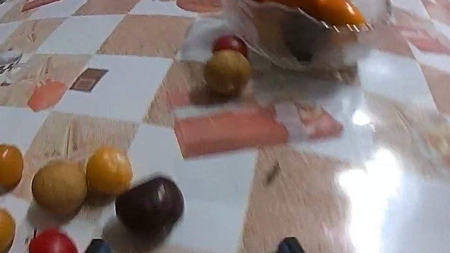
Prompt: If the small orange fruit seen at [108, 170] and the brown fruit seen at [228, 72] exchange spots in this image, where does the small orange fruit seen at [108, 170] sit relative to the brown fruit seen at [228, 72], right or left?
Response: Right.

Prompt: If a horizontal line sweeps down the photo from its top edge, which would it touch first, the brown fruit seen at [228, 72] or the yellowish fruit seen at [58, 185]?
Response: The brown fruit.

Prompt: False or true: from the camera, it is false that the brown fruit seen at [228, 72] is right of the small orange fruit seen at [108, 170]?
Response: False.

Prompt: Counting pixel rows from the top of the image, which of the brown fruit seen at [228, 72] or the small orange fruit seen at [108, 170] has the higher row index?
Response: The small orange fruit.

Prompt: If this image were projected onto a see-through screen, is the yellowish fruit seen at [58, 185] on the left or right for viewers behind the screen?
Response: Right.

